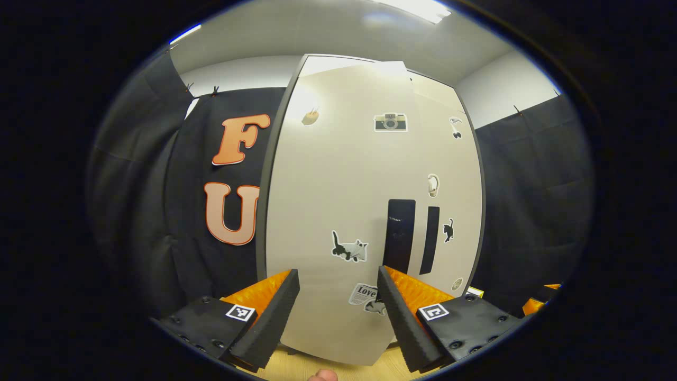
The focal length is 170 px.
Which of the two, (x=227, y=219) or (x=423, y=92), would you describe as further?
(x=227, y=219)

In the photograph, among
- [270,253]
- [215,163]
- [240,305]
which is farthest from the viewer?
[215,163]

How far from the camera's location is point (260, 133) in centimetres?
79.6

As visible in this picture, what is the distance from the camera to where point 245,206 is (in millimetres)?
743

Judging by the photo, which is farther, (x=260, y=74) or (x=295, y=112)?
(x=260, y=74)

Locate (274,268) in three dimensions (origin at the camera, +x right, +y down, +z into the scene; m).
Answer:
(-0.116, 0.158, 0.271)

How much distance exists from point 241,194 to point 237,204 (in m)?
0.059

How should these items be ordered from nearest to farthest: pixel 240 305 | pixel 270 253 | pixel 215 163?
pixel 240 305, pixel 270 253, pixel 215 163

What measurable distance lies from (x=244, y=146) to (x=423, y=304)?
0.950m

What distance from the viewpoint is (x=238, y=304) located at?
70 mm

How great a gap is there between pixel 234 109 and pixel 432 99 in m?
1.016

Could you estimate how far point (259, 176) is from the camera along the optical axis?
77.5 centimetres

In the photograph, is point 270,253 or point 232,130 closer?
point 270,253

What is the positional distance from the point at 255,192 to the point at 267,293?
755 mm

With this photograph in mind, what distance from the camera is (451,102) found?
1.151 feet

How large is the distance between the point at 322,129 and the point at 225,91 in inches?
42.72

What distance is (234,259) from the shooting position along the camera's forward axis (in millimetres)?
715

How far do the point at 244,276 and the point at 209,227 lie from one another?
1.166 feet

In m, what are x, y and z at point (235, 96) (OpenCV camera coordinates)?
(-0.657, -0.706, 0.770)

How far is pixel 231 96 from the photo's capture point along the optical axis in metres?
0.765

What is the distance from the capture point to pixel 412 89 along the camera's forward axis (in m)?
0.338

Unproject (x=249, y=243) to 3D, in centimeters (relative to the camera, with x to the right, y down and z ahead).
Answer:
(-43.8, 28.8, 73.7)
